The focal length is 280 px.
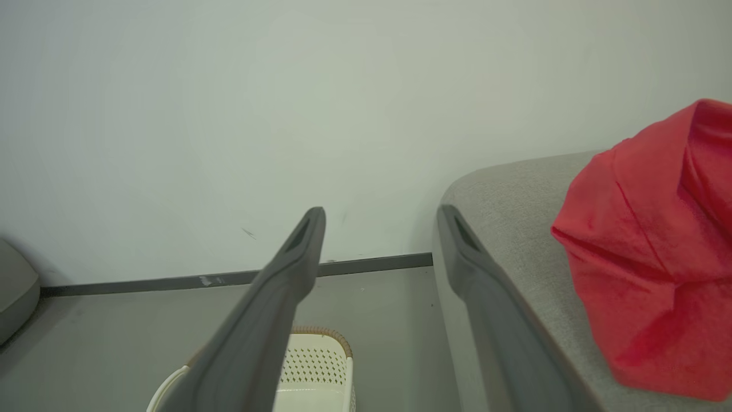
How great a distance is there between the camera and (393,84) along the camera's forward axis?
504 millimetres

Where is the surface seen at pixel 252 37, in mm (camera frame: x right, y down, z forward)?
(-194, -288, 466)

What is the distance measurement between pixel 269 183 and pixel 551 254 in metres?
0.55

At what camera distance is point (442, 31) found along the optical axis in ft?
1.48

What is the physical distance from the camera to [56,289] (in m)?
0.88

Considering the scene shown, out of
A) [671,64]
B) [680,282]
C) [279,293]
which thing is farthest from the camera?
[671,64]

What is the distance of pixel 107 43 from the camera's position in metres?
0.47

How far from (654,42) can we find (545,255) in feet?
1.53

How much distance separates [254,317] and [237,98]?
56.4 centimetres

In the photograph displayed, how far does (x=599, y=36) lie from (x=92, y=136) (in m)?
0.99

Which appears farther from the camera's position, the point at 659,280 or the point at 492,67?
the point at 492,67

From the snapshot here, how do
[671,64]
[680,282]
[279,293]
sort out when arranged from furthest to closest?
[671,64]
[680,282]
[279,293]

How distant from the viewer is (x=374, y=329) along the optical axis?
2.061 ft

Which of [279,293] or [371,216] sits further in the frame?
[371,216]

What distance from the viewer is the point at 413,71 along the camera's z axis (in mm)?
491

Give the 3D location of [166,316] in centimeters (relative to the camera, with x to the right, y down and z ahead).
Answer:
(-55.8, 30.0, 76.2)

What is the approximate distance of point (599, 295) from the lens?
195mm

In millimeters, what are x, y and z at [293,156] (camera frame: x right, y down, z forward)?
(-155, -107, 594)

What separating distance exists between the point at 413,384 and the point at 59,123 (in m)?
0.91

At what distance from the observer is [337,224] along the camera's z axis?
2.272 ft

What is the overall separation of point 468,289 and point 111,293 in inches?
47.17

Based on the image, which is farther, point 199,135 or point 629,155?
point 199,135

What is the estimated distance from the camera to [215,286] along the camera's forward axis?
831 millimetres
